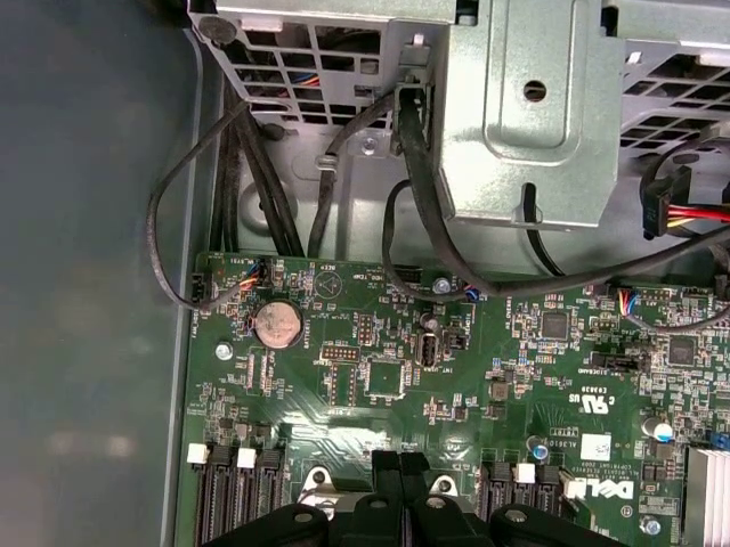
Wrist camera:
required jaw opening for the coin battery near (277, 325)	21 mm
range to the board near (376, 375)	201 mm
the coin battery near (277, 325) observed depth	195 mm
